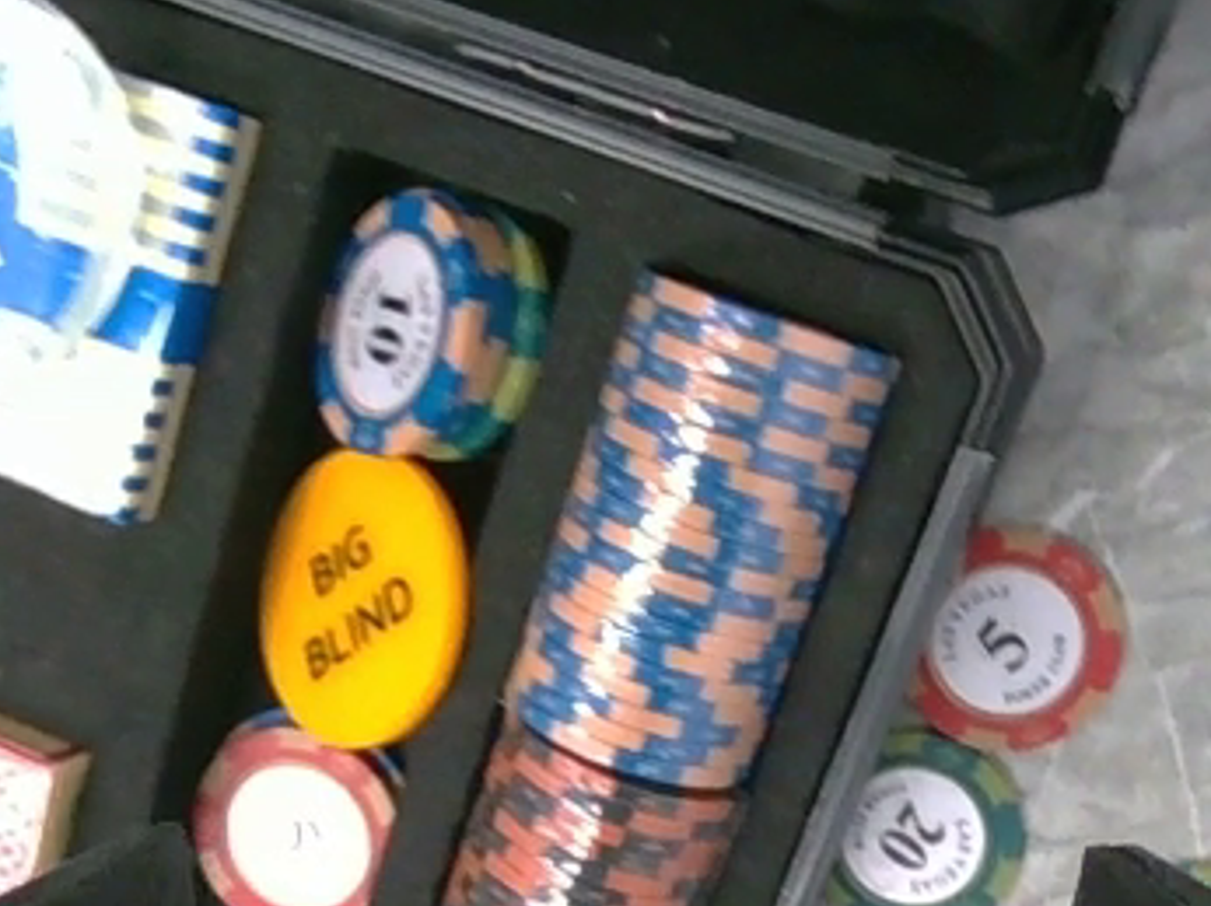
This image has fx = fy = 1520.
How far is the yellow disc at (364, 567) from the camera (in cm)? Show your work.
True size ≈ 4.7 cm
Opposite edges: (364, 456), (364, 746)
Apparent size = 746 − 456 = 290 px
Depth = focal length × true size / apparent size = 1520 × 4.7 / 290 = 24.6 cm
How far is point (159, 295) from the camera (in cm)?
22.8
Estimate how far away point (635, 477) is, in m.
0.212
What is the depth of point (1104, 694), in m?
0.268
